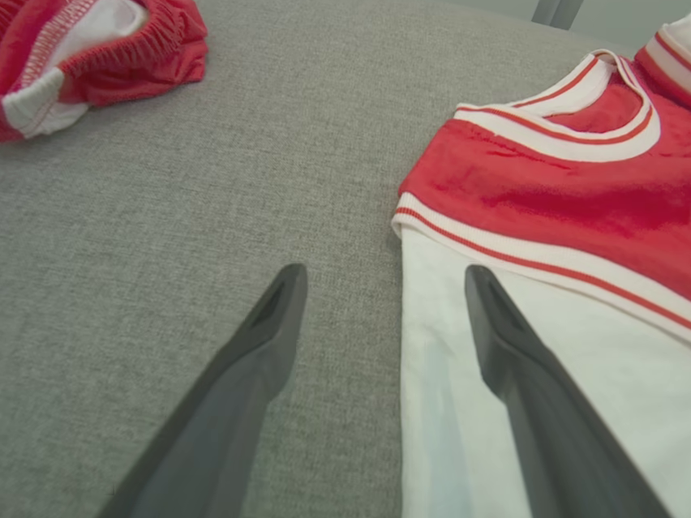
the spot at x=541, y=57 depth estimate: 26 cm
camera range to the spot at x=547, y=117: 20 cm
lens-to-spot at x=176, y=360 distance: 12 cm
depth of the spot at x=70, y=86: 16 cm
